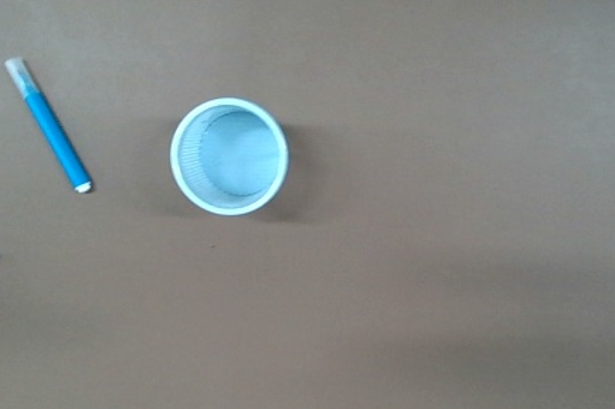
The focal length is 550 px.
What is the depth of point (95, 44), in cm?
50.3
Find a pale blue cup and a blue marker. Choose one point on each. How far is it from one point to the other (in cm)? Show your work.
Pale blue cup: at (228, 146), depth: about 51.6 cm
Blue marker: at (33, 96), depth: about 50.8 cm
Gap across the image: about 18.8 cm
Depth gap = 51.6 - 50.8 = 0.8 cm
Straight-line distance = sqrt(gap across the image^2 + depth gap^2) = sqrt(18.8^2 + 0.8^2) = 18.8 cm
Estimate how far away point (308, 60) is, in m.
0.501
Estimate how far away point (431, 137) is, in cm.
51.5
